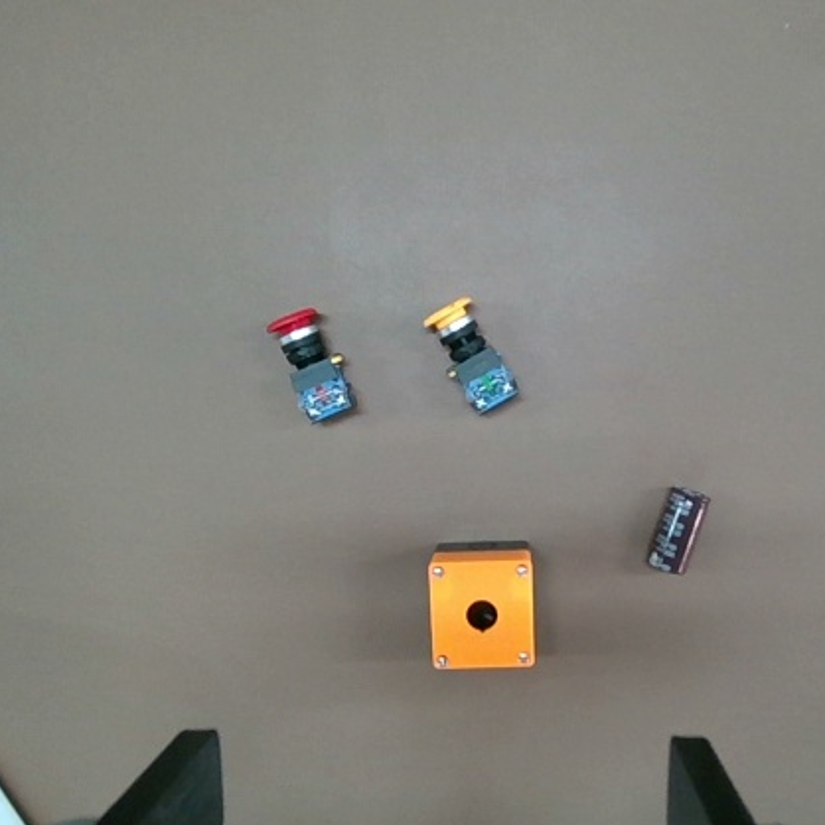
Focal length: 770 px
Prompt: What distance is the orange box at column 480, row 608 from the robot's fingertips?
Response: 0.380 metres

